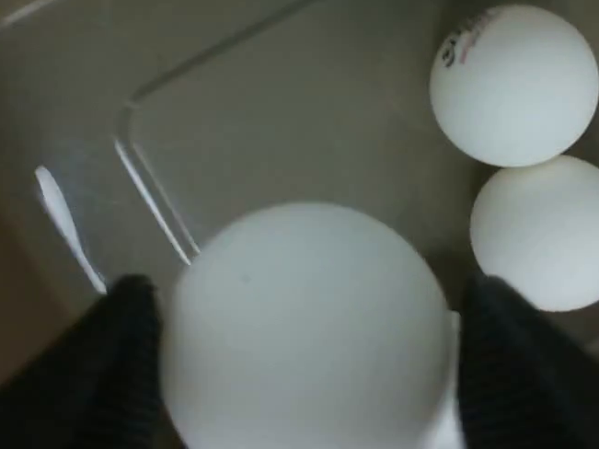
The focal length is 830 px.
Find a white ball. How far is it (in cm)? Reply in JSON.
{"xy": [516, 77], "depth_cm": 19.2}
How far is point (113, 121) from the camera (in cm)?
20.3
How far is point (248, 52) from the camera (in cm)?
20.8
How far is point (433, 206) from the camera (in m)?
0.23
